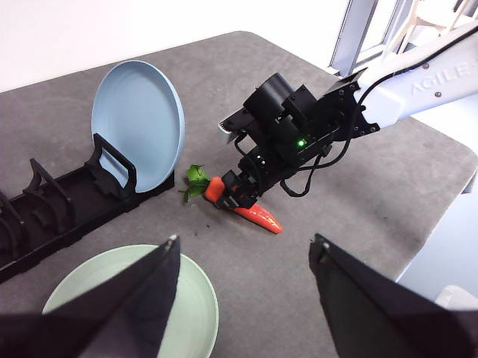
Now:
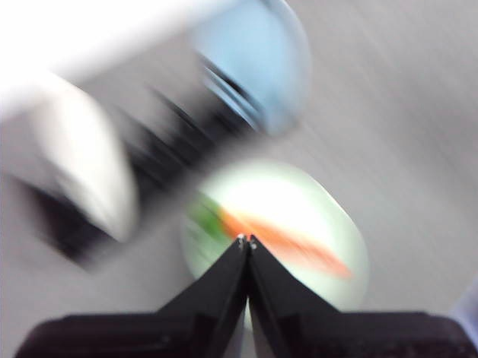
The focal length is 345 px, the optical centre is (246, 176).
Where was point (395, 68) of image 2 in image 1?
hidden
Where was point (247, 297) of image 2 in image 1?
on the gripper
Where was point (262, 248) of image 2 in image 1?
on the gripper
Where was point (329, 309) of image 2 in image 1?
on the gripper
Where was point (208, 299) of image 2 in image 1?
on the gripper
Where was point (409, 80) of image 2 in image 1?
hidden
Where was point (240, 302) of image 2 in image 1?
on the gripper
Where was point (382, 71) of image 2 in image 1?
hidden
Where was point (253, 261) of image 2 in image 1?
on the gripper
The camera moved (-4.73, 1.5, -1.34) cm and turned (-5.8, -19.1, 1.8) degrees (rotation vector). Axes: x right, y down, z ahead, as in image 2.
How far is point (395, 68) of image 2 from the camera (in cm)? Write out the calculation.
Match in image 1: hidden, so can't triangulate
Depth by eye ≈ 65.0 cm
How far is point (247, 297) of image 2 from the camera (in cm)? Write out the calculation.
Match in image 1: it moves with the camera, so can't triangulate
Depth by eye ≈ 12.2 cm
